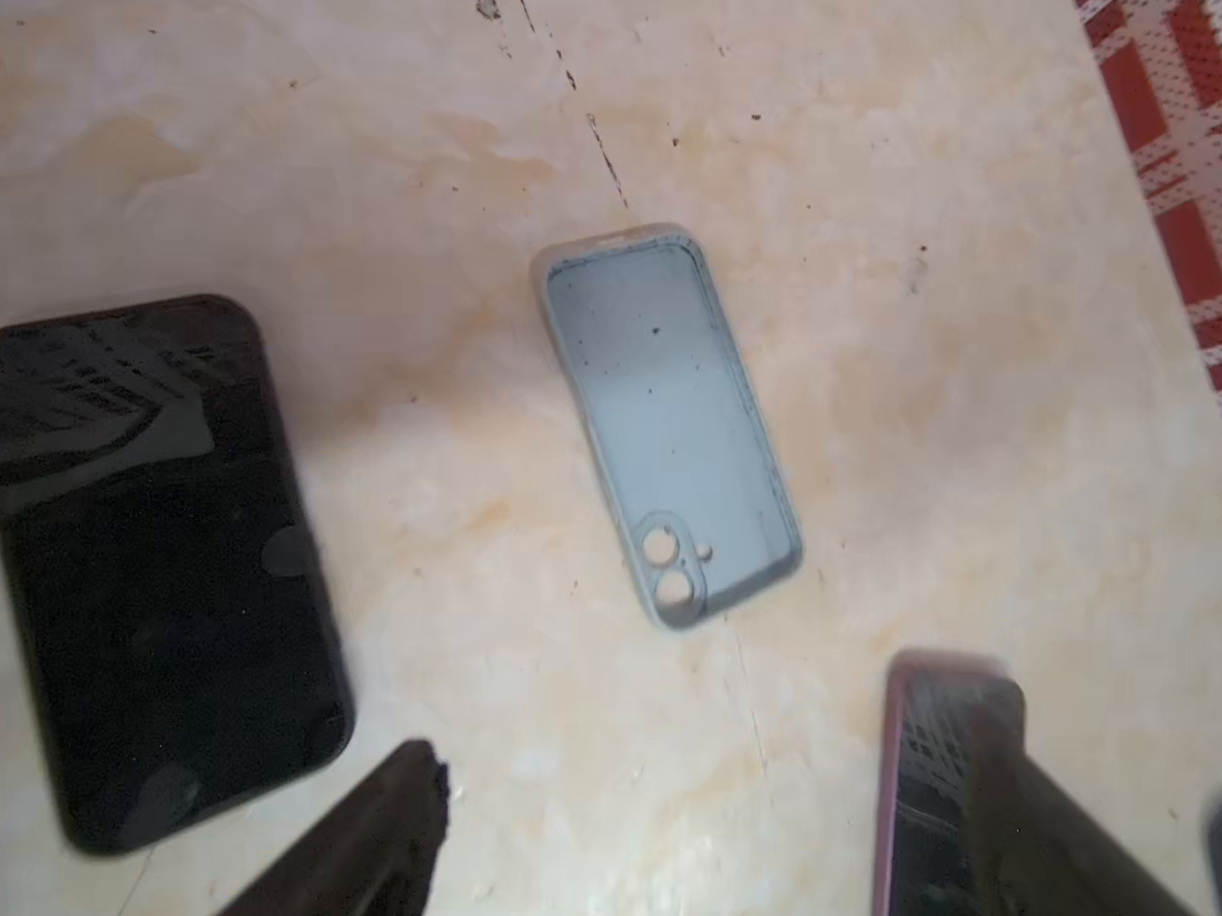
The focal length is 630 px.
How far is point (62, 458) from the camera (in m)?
0.187
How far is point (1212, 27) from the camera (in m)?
0.402
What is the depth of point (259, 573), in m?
0.199
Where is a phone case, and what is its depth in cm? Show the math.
Position in the image: (668, 429)
Endpoints: (607, 235), (734, 605)
Span in pixels = sqrt((734 - 607)^2 + (605 - 235)^2) = 391 px
Actual span: about 15.5 cm
Depth = focal length * actual span / span in pixels = 630 * 15.5 / 391 = 25.0 cm
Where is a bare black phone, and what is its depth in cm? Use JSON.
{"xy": [153, 564], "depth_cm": 19.1}
